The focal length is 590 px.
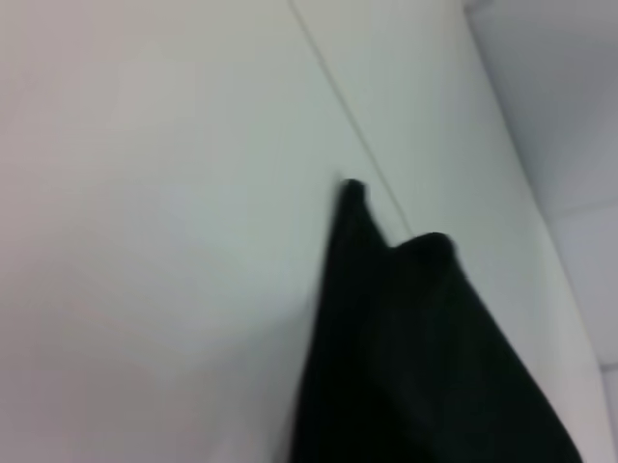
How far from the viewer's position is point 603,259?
1.028 metres

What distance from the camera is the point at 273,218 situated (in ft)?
0.788

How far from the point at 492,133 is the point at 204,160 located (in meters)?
0.640

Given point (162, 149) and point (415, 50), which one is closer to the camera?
point (162, 149)

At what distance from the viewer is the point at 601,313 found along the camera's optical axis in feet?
3.618

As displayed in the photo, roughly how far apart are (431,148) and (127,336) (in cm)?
37.1

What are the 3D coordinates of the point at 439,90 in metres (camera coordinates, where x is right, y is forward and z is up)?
(0.130, 0.561, 0.138)

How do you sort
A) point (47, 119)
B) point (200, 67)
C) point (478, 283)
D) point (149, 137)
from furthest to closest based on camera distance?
point (478, 283) → point (200, 67) → point (149, 137) → point (47, 119)

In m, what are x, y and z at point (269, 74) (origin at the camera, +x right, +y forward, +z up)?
(-0.015, 0.270, 0.074)

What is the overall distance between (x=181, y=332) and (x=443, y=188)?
1.141 feet

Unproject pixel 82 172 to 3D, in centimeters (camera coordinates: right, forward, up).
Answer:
(-5.9, 15.9, 1.7)

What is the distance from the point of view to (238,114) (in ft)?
0.779

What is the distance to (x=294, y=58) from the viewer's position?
299mm

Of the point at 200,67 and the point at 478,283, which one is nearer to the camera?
the point at 200,67

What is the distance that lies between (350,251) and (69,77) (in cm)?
16.5

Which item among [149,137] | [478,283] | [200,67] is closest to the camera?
[149,137]

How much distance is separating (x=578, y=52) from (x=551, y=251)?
12.52 inches

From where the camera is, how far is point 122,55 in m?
0.185

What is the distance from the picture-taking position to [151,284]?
0.559 feet

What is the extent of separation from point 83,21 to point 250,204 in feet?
0.281

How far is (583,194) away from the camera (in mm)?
961

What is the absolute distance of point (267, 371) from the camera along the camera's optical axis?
209 mm

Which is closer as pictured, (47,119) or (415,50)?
(47,119)
